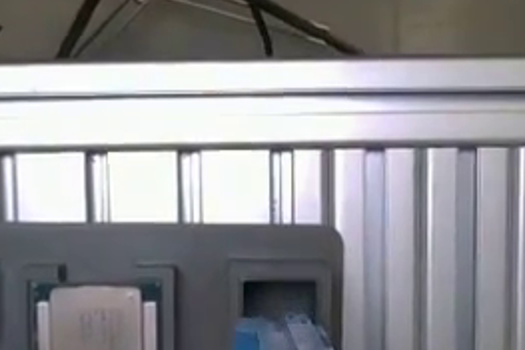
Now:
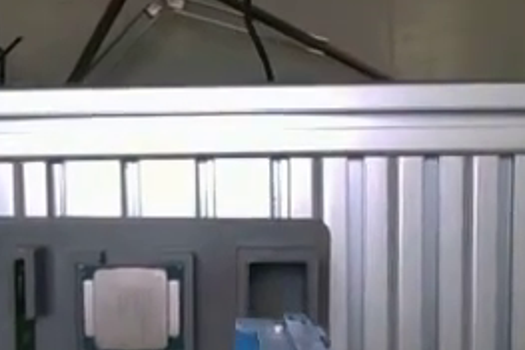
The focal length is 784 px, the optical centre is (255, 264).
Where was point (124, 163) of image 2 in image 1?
[90, 156]
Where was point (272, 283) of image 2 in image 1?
[273, 306]
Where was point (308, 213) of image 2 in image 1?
[316, 218]
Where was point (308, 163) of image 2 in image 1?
[316, 156]
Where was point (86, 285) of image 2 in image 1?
[41, 307]
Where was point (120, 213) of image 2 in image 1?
[85, 217]
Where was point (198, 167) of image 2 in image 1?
[181, 161]
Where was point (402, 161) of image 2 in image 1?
[431, 153]
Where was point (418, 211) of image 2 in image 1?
[451, 215]
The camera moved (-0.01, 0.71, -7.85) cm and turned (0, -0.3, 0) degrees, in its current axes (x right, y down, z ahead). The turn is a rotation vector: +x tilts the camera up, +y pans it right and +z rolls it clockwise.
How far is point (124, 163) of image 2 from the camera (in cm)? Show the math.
Match in image 1: (90, 156)
Lens distortion: small
Corrected for the turn = (90, 156) rotated by (0, 0.3, 0) degrees = (94, 156)
Parallax in x = 94 − 124 = -30 px
Pixels from centre = 94 − 255 = -161 px
Depth = (focal length × move right − pixels from centre × move ahead) ÷ parallax = (784 × (-0.01) − (-161) × (-7.85)) ÷ (-30) = (-7.84 − 1263.85) ÷ (-30) = -1271.69 ÷ (-30) = 42.4 cm
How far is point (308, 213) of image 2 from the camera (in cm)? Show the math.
Match in image 1: (316, 218)
Lens distortion: small
Corrected for the turn = (316, 218) rotated by (0, 0.3, 0) degrees = (320, 218)
Parallax in x = 320 − 308 = 12 px
Pixels from centre = 320 − 255 = 65 px
Depth = (focal length × move right − pixels from centre × move ahead) ÷ parallax = (784 × (-0.01) − 65 × (-7.85)) ÷ 12 = (-7.84 − (-510.25)) ÷ 12 = 502.41 ÷ 12 = 41.9 cm
